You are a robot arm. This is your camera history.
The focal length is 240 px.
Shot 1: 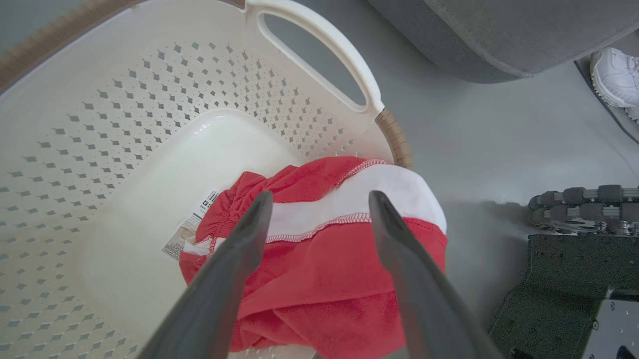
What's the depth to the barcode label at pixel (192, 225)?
Approximately 252mm.
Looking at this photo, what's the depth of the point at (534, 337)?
234mm or so.
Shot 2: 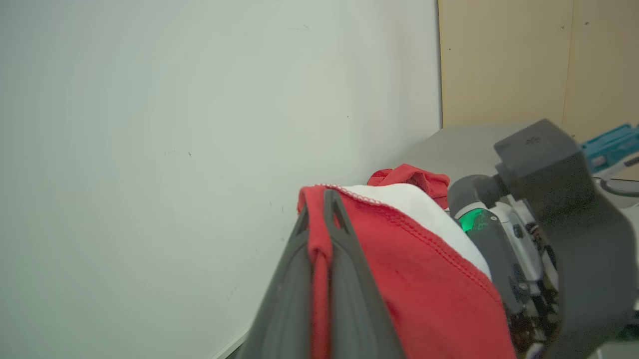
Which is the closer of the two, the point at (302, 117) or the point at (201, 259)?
Pretty sure it's the point at (201, 259).
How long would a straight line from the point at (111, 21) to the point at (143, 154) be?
Around 242mm, point to point.
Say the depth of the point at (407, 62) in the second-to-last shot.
I'd say 351mm.
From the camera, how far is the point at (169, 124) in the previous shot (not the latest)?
250mm.
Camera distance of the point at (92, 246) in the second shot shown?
Approximately 439mm.
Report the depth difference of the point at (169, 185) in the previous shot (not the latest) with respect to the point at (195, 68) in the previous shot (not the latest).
That's about 44mm.
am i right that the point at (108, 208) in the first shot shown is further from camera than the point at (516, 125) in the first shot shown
Nope.
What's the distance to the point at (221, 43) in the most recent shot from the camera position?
Somewhere near 551mm.
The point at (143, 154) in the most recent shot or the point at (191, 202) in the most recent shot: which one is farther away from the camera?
That would be the point at (191, 202) in the most recent shot.
